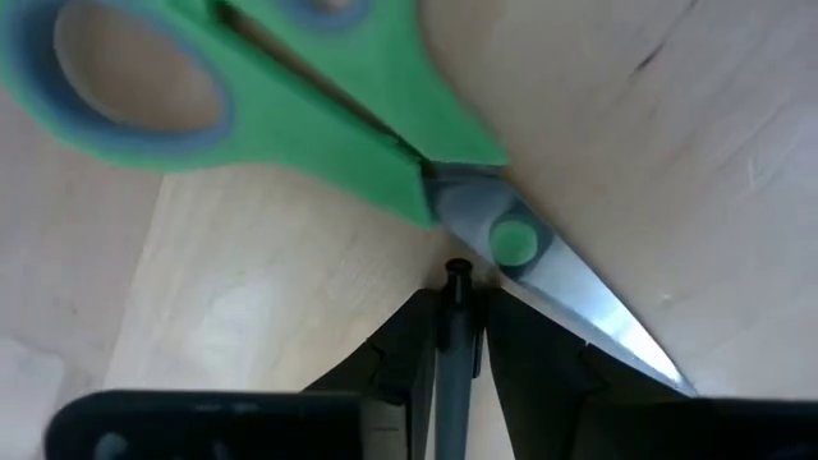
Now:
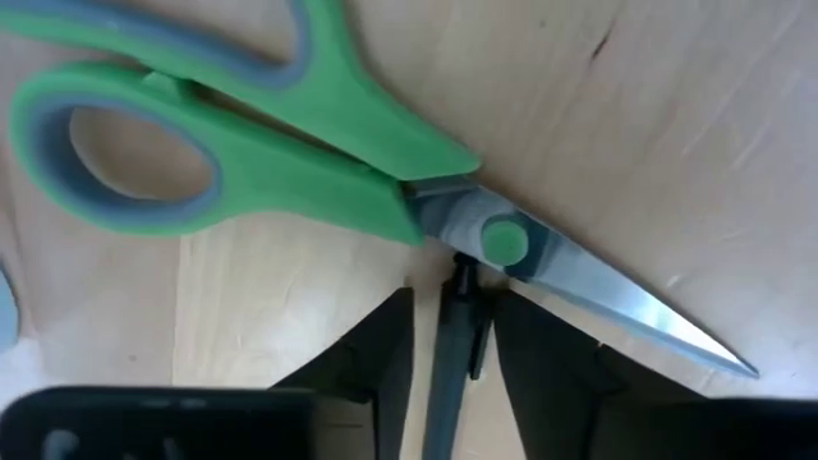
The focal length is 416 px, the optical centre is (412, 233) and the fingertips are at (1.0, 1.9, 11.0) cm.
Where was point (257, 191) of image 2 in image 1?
[269, 139]
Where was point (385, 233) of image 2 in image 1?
[397, 211]
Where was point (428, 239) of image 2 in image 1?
[438, 225]
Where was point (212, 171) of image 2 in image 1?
[222, 107]
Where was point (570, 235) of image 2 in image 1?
[572, 245]
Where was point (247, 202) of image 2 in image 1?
[254, 150]
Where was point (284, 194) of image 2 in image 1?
[300, 150]
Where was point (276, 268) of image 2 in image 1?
[268, 229]
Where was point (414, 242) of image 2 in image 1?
[426, 225]
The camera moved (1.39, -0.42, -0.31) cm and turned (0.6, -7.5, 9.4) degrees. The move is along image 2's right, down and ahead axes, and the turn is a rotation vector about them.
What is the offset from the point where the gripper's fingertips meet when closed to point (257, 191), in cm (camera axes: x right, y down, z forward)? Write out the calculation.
Same point in image 1: (269, 139)
Lens distortion: small
Corrected for the turn = (269, 139) rotated by (-0.6, 7.5, -9.4) degrees = (315, 166)
Disparity in x = 315 - 257 = 58 px
Pixels from centre = 315 - 412 = -97 px
Depth = (focal length * move right - pixels from centre * move ahead) / disparity = (416 * 1.39 - (-97) * (-0.31)) / 58 = (578.24 - 30.07) / 58 = 548.17 / 58 = 9.5 cm
Right of the camera = (x - centre x) * depth / focal length = (257 - 412) * 9.5 / 416 = -3.5 cm
Down from the camera = (y - centre y) * depth / focal length = (191 - 233) * 9.5 / 416 = -1.0 cm
From the fingertips = (right, down, depth) - fingertips = (-3.5, -1.0, 9.5) - (1.0, 1.9, 11.0) = (-4.5, -2.9, -1.5) cm
Between the fingers? no
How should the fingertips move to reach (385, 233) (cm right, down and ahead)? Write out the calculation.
Same point in image 1: (397, 211)
Lens distortion: small
Corrected for the turn = (397, 211) rotated by (-0.6, 7.5, -9.4) degrees = (448, 214)
Disparity in x = 448 - 385 = 63 px
Pixels from centre = 448 - 412 = 36 px
Depth = (focal length * move right - pixels from centre * move ahead) / disparity = (416 * 1.39 - 36 * (-0.31)) / 63 = (578.24 - (-11.16)) / 63 = 589.4 / 63 = 9.4 cm
Right of the camera = (x - centre x) * depth / focal length = (385 - 412) * 9.4 / 416 = -0.6 cm
Down from the camera = (y - centre y) * depth / focal length = (233 - 233) * 9.4 / 416 = 0.0 cm
From the fingertips = (right, down, depth) - fingertips = (-0.6, 0.0, 9.4) - (1.0, 1.9, 11.0) = (-1.6, -1.9, -1.6) cm
Between the fingers? no
